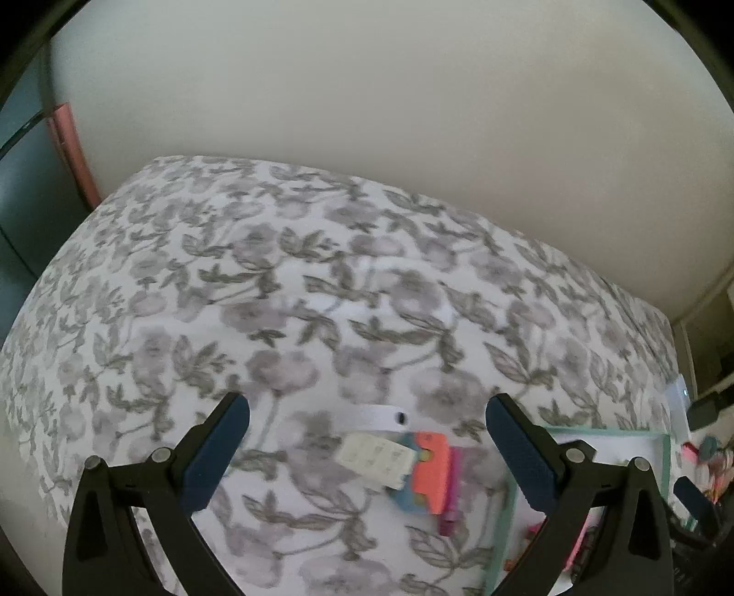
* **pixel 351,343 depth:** 10.4 inches
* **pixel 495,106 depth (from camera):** 10.8 inches
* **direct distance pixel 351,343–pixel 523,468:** 8.1 inches
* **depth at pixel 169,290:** 11.1 inches
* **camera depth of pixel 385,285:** 11.7 inches
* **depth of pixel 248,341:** 10.1 inches
